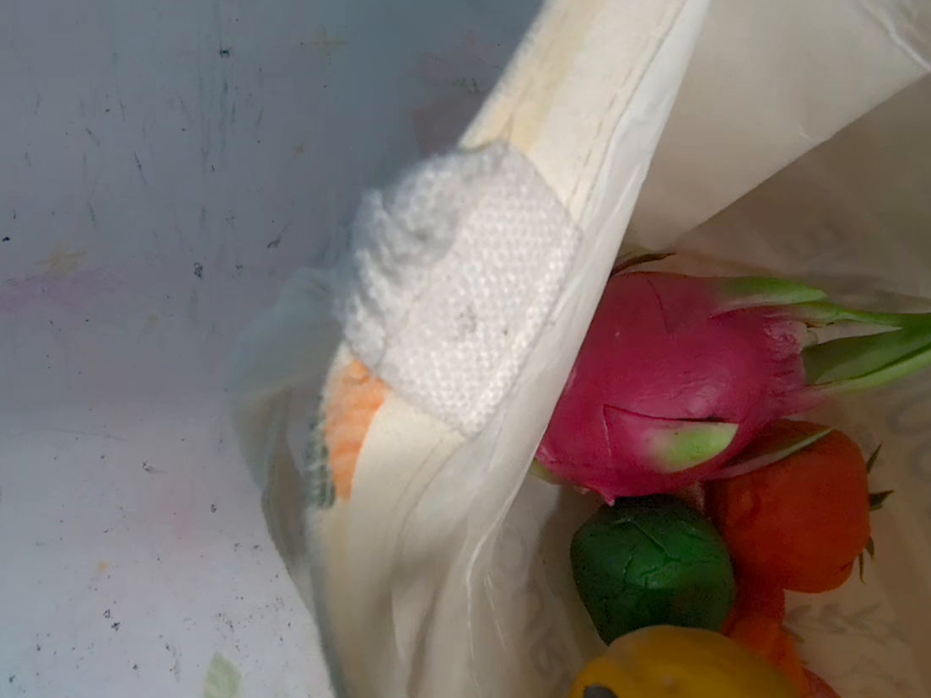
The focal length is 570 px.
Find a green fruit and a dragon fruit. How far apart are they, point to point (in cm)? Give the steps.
Green fruit: pixel (650, 560), depth: about 20.7 cm
Dragon fruit: pixel (695, 363), depth: about 18.4 cm
Offset in the image plane: about 6.6 cm
Depth offset = 20.7 - 18.4 = 2.3 cm
Straight-line distance = sqrt(offset in the image plane^2 + depth offset^2) = sqrt(6.6^2 + 2.3^2) = 7.0 cm
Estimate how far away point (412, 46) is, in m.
0.381
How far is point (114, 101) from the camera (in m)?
0.322
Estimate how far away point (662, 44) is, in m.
0.082
